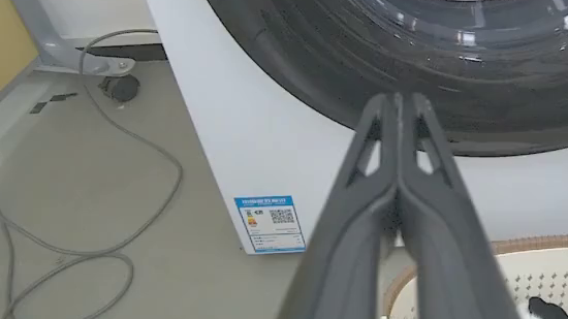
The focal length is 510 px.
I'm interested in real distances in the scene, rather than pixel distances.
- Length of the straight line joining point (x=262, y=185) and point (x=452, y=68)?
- Around 27.5 centimeters
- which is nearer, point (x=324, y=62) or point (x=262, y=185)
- Point (x=324, y=62)
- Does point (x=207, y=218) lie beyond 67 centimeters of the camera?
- Yes
